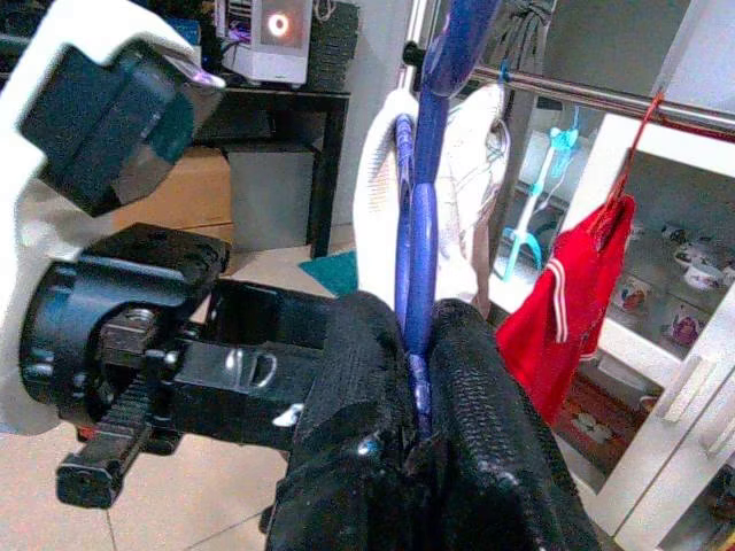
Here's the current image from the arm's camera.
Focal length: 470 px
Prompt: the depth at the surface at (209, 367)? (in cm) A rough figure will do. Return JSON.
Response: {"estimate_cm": 11}

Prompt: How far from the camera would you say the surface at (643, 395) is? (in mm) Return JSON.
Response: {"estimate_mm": 830}

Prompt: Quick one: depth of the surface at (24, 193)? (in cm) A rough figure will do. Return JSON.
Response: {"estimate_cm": 10}

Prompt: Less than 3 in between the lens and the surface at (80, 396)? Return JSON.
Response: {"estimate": false}

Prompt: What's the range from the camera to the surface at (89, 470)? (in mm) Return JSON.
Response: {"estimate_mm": 95}

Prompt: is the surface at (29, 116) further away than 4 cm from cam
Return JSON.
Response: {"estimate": true}

